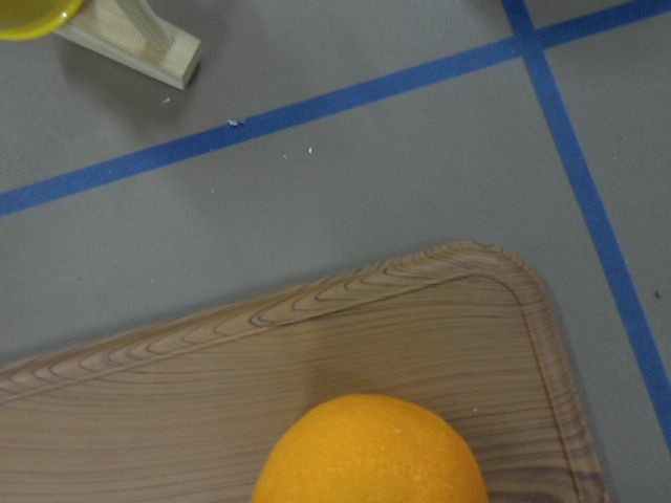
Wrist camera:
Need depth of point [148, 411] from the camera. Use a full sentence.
The estimated depth of point [148, 411] from the camera is 21.4 centimeters.
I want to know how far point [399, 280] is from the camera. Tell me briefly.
The depth of point [399, 280] is 21.5 centimeters.
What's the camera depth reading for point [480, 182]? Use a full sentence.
The distance between the camera and point [480, 182] comes out to 22.7 centimeters.
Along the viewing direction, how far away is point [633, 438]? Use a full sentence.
From the viewpoint of this photo, point [633, 438] is 21.9 centimeters away.
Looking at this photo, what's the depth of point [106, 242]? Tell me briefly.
The photo places point [106, 242] at a depth of 23.1 centimeters.
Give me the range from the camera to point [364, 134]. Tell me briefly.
The photo places point [364, 134] at a depth of 23.0 centimeters.
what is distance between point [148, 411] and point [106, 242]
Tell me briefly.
Point [148, 411] and point [106, 242] are 8.1 centimeters apart.
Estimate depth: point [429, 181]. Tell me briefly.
The depth of point [429, 181] is 22.8 centimeters.
